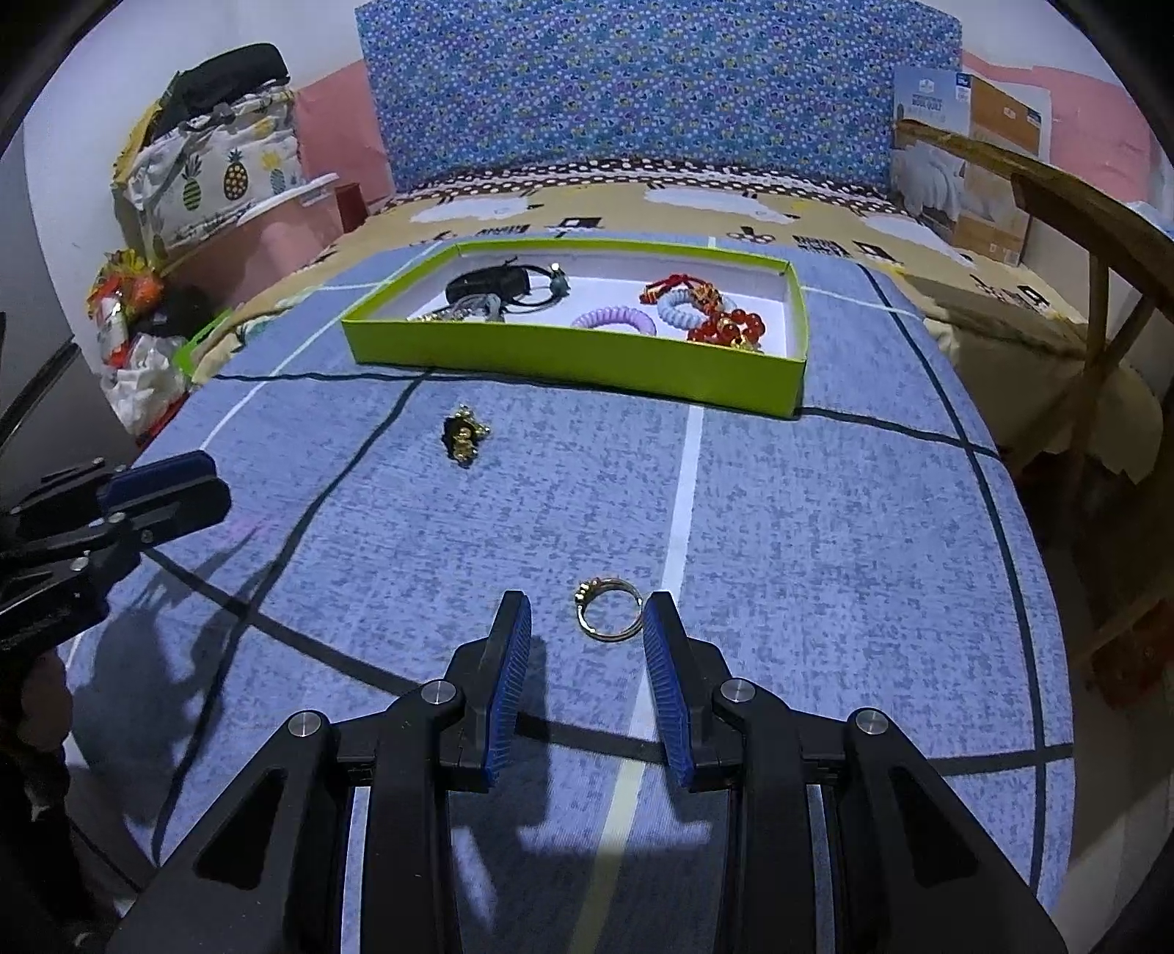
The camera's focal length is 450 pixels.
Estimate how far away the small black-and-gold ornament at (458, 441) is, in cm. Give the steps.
Physical size: about 2.1 cm
Opposite edges: (447, 453), (478, 421)
Apparent size = sqrt((478 - 447)^2 + (453 - 421)^2) = 45 px
Distance = focal length * physical size / apparent size = 450 * 2.1 / 45 = 21.0 cm
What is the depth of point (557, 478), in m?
0.186
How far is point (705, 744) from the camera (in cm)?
6.8
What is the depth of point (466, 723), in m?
0.072
